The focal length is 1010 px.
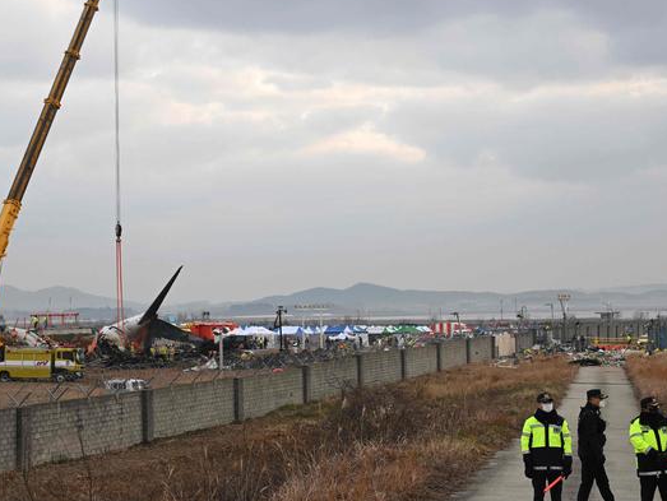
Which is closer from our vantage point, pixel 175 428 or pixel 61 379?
pixel 175 428

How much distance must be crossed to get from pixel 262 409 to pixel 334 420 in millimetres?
10861

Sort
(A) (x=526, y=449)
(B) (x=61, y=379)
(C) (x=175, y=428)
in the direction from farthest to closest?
(B) (x=61, y=379) → (C) (x=175, y=428) → (A) (x=526, y=449)

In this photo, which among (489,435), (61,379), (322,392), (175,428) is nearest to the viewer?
(489,435)

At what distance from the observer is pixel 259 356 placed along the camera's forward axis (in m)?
75.5

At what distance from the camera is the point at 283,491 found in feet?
46.5

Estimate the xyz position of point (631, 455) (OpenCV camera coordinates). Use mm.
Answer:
(6523, 4490, 22257)

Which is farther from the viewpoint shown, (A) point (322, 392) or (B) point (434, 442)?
(A) point (322, 392)

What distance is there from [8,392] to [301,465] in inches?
1264

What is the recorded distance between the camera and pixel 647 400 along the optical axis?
12810 millimetres

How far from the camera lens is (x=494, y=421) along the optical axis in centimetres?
2713

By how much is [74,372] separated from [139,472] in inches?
1314

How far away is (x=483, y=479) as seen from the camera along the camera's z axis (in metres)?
18.5

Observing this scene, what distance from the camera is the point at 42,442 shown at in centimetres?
2318

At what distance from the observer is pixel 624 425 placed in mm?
29313

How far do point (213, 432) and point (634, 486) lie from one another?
15306 millimetres

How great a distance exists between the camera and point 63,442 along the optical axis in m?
24.0

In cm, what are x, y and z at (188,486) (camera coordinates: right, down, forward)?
(-236, 383, 1642)

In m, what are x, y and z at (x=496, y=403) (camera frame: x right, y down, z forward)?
(5.55, 5.20, 34.54)

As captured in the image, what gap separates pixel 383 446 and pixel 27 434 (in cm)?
823

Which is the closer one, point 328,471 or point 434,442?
point 328,471

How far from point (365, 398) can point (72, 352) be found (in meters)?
34.2

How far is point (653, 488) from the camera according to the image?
12.7 m
